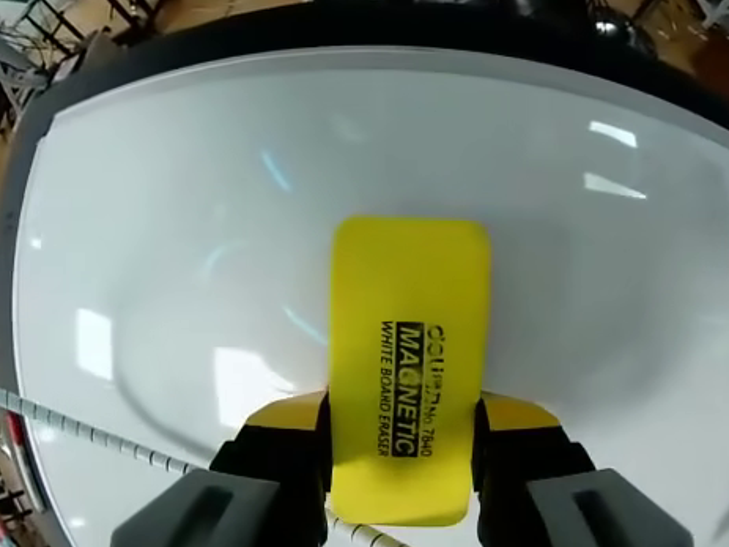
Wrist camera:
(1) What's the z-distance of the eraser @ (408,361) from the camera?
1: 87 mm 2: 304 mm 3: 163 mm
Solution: 1
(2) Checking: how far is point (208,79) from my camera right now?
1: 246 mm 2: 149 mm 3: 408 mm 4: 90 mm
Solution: 2
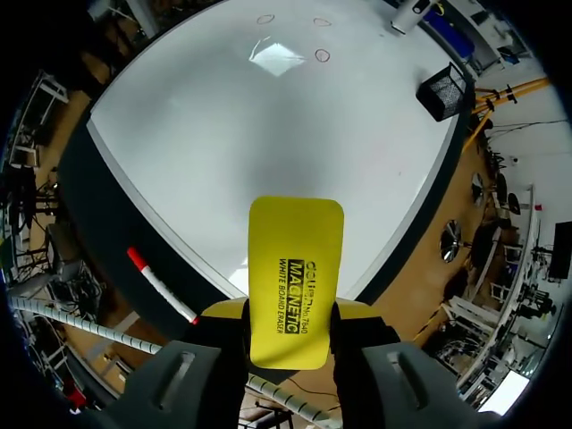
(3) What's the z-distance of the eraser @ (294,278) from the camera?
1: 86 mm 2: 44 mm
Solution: 1
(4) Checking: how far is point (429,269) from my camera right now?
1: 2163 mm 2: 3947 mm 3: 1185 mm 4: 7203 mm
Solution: 3
